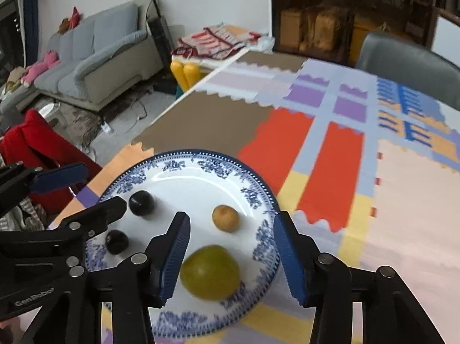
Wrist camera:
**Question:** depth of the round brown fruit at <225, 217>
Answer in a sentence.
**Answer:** Along the camera's viewing axis, the round brown fruit at <225, 217> is 20.2 centimetres out.

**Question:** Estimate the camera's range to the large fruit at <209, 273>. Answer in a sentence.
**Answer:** The distance between the camera and the large fruit at <209, 273> comes out to 14.6 centimetres.

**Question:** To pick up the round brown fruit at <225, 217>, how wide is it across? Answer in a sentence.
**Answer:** The round brown fruit at <225, 217> has a width of 2.6 centimetres.

